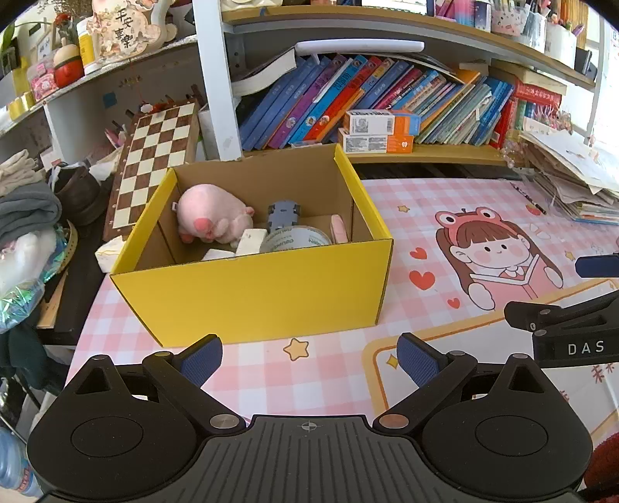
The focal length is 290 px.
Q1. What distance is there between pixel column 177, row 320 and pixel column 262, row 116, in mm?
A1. 434 mm

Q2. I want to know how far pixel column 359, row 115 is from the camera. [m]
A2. 0.474 m

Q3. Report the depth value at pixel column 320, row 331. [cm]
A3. 29.1 cm

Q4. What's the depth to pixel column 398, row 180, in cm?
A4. 52.8 cm

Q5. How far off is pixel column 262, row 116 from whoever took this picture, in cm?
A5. 51.1 cm

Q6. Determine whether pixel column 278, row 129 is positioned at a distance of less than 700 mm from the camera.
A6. Yes

